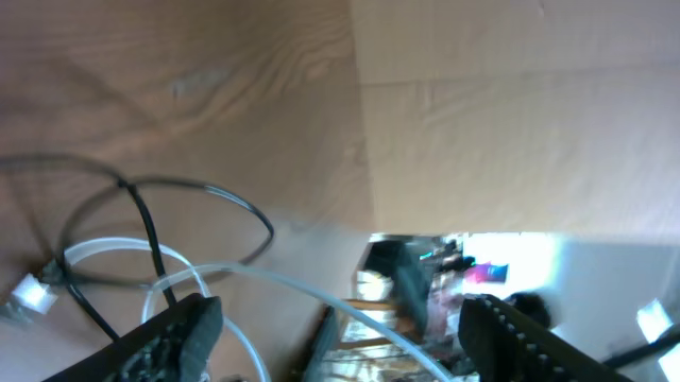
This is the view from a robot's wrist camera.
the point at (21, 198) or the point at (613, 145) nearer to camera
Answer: The point at (21, 198) is nearer the lens.
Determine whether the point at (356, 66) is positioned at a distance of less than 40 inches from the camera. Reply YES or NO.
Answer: YES.
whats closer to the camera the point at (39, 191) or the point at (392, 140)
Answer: It looks like the point at (39, 191) is nearer.
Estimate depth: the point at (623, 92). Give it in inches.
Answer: The point at (623, 92) sits about 26.0 inches away.
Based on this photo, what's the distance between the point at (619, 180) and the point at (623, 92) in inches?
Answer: Close to 7.6 inches.
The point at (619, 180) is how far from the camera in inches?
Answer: That's 29.0 inches.
